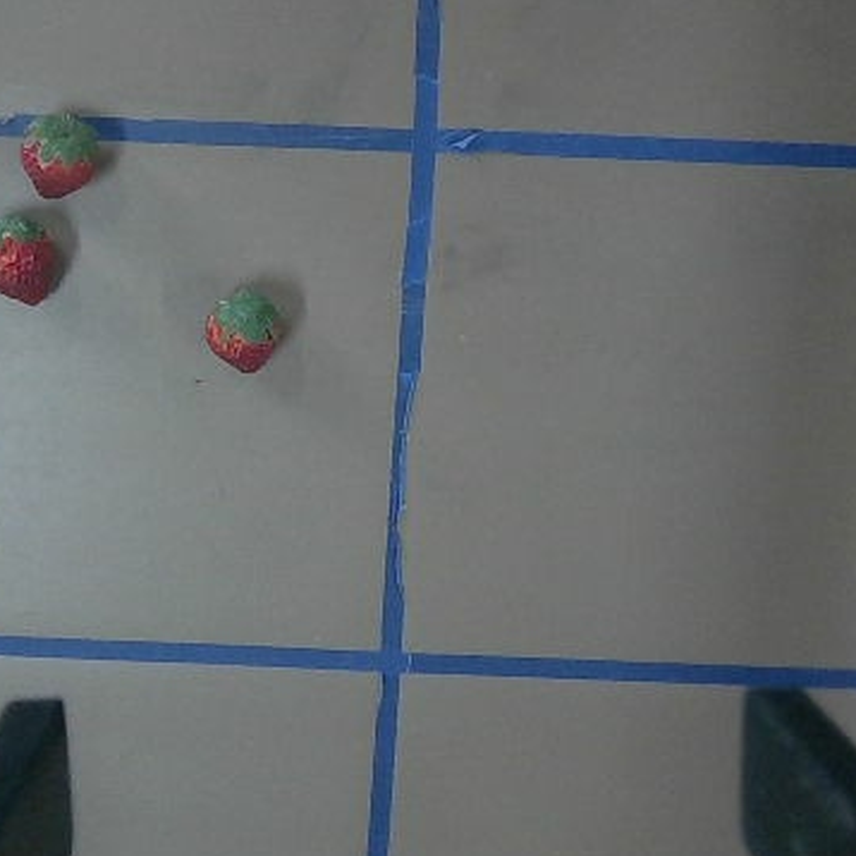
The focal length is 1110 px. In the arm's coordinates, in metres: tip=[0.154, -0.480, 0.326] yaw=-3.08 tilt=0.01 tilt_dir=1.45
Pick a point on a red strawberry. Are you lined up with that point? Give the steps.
Red strawberry: pixel (58, 149)
Spot straight below the gripper: (351, 364)
Error right in the image: about -0.115 m
Error up in the image: about 0.095 m
Image right, in the arm's axes = (cos(yaw), sin(yaw)) = (cos(-3.08), sin(-3.08)) = (-0.998, -0.062)
Image up, in the arm's axes = (-sin(yaw), cos(yaw)) = (0.062, -0.998)
Move = error right * image right + error up * image up = -0.115 * (-0.998, -0.062) + 0.095 * (0.062, -0.998) = (0.121, -0.088) m
Goal = tip + move = (0.154, -0.480) + (0.121, -0.088) = (0.275, -0.568) m
Distance to move = sqrt(0.121^2 + (-0.088)^2) = 0.150 m
Lined up (within 0.02 m)? 0.150 >= 0.02, so no
